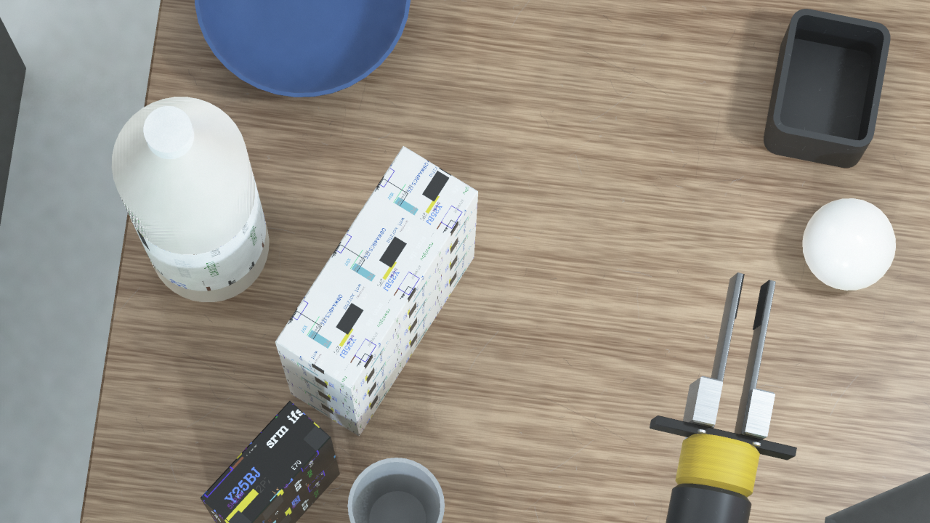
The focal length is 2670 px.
How far is the bin at pixel 827,88 from where the picture was taken (meters)? -> The distance from the camera to the bin at pixel 827,88 is 1.98 meters.
If I drew a straight line from the bottle at pixel 192,197 to the bin at pixel 827,88, how long would it be (meters)? -> The straight-line distance between the bottle at pixel 192,197 and the bin at pixel 827,88 is 0.53 meters.
Report the depth value at the bottle at pixel 192,197. (in meters) -> From where the picture was taken, the bottle at pixel 192,197 is about 1.70 meters away.
Which is nearest the camera out of the ball at pixel 848,244 and the surface at 99,365? -> Measured from the camera, the closer of the ball at pixel 848,244 and the surface at 99,365 is the ball at pixel 848,244.
